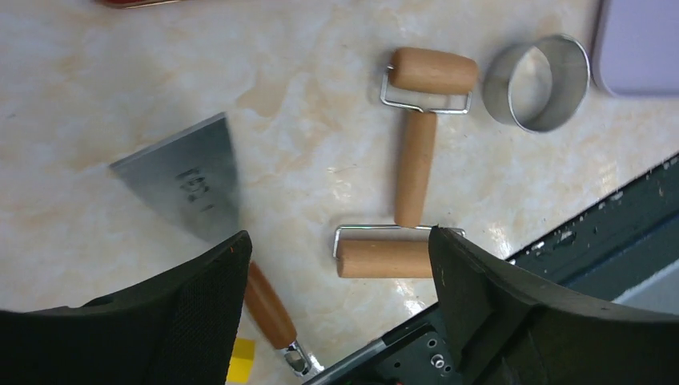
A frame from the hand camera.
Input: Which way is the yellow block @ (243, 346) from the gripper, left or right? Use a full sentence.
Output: To reach the yellow block @ (243, 346), the hand has to go left.
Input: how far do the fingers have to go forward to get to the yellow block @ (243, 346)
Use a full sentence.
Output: Measured along the approach axis, the fingertips are short of the yellow block @ (243, 346) by 1.0 cm.
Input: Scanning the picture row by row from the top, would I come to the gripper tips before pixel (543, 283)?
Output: Yes.
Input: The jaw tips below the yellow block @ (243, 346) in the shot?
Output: No.
